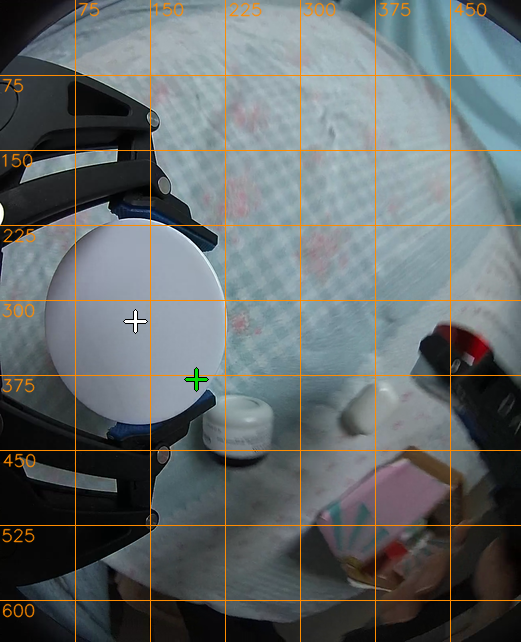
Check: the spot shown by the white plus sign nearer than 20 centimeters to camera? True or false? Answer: True
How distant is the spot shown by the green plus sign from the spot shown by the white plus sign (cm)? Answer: About 3.1 centimeters, straight-line.
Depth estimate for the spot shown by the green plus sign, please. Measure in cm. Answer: Roughly 8.7 centimeters from the viewpoint.
